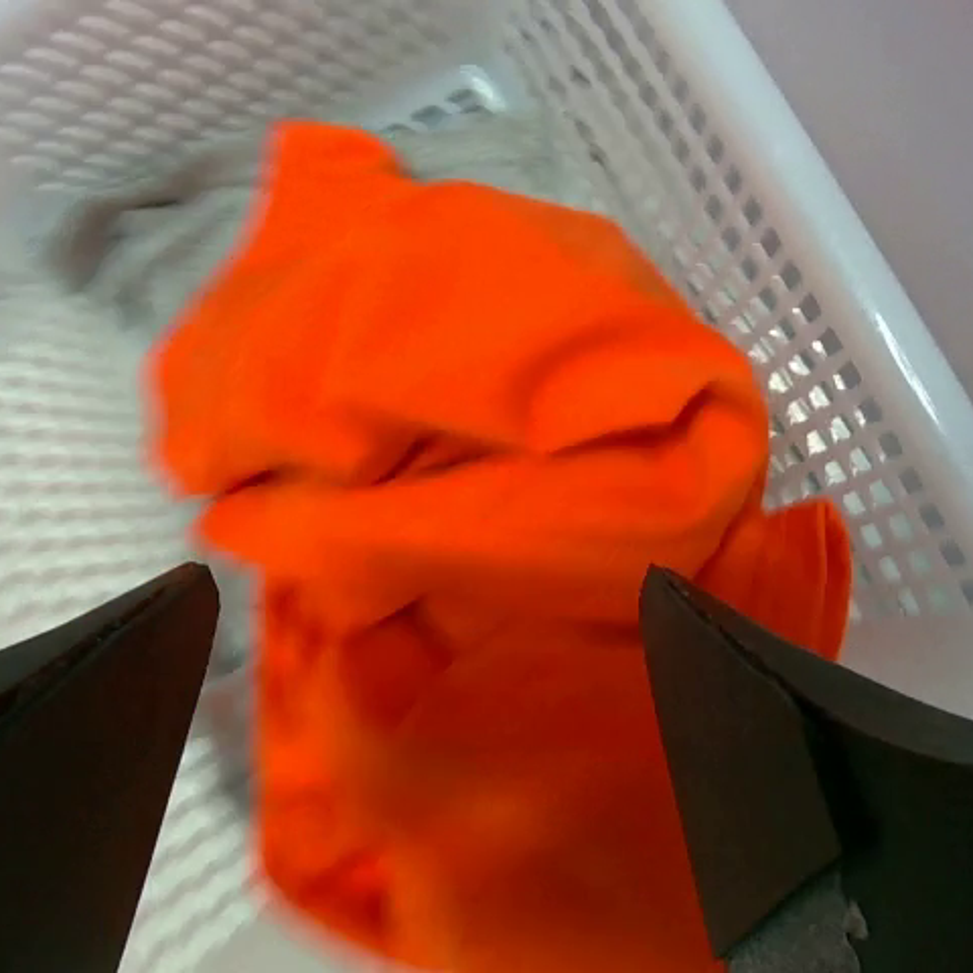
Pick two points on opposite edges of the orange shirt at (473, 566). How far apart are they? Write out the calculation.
Actual size ≈ 19.6 cm
Edge pixels: (341, 936), (599, 217)
Size in pixels = √((599 - 341)² + (936 - 217)²) = 764 px
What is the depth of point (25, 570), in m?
0.236
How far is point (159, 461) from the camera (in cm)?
25.1
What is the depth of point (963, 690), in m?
0.198
